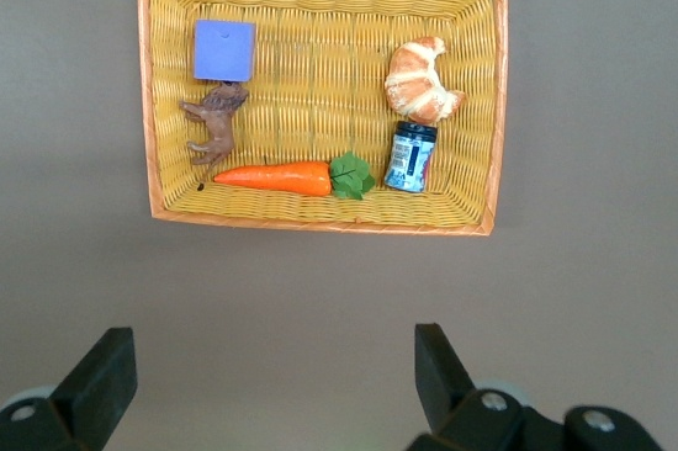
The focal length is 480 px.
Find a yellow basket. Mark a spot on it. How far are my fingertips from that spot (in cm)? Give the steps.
Where the fingertips would meet: pixel (277, 332), depth ≈ 16.4 cm
Yellow basket: pixel (332, 24), depth ≈ 56.2 cm
Ahead = object depth − fingertip depth = 56.2 − 16.4 = 39.8 cm
Right of the fingertips ≈ 3.9 cm
Down from the fingertips ≈ -21.8 cm
Distance = √(ahead² + right² + down²) = √(39.8² + 3.9² + (-21.8)²) = 45.5 cm
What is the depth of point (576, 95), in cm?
57.2
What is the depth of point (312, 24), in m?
0.56
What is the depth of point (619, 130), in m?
0.58
